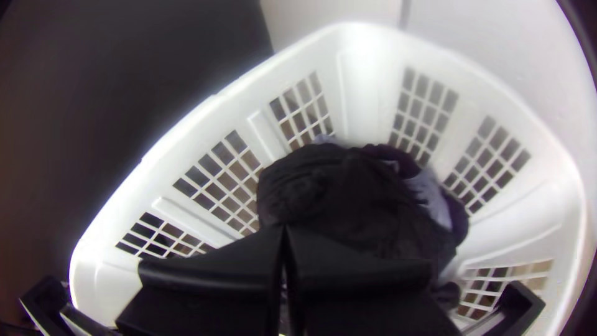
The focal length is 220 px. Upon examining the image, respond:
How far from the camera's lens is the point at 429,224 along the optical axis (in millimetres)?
237

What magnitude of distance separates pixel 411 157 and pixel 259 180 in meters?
0.250

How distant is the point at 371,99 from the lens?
29.8 cm

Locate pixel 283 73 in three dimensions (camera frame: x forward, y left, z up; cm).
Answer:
(23.5, -0.1, 11.6)

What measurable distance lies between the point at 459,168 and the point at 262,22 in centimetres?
81.9

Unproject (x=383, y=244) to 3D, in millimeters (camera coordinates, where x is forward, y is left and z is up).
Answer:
(225, -118, -86)

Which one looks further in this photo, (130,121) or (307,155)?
(130,121)

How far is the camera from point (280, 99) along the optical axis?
252mm

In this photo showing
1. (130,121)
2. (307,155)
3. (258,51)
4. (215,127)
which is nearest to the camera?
(215,127)

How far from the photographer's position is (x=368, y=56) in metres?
0.250

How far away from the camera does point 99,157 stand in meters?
0.557

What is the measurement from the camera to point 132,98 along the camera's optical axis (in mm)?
551

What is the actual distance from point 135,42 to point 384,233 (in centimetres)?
76.9

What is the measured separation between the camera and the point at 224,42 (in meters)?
0.660

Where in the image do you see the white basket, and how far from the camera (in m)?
(361, 93), 0.298 m

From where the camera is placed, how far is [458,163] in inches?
9.21

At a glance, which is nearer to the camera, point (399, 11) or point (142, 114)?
point (399, 11)

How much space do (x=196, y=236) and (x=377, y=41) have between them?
14.63 inches
